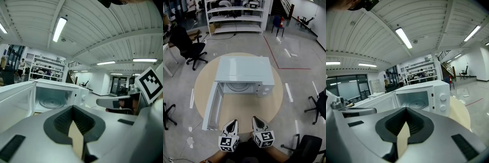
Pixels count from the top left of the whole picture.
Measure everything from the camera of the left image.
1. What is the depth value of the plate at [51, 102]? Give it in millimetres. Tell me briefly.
The depth of the plate at [51, 102] is 423 millimetres.
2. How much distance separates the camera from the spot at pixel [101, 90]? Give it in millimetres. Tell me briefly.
The distance from the camera to the spot at pixel [101, 90] is 4667 millimetres.
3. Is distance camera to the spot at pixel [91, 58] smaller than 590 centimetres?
yes
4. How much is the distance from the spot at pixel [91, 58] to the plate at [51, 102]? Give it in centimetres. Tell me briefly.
As the crow flies, the spot at pixel [91, 58] to the plate at [51, 102] is 383.2 centimetres.
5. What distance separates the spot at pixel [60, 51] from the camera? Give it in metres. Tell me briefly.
The spot at pixel [60, 51] sits 2.944 metres from the camera.
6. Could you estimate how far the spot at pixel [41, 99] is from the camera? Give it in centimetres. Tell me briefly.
The spot at pixel [41, 99] has a depth from the camera of 39.8 centimetres.
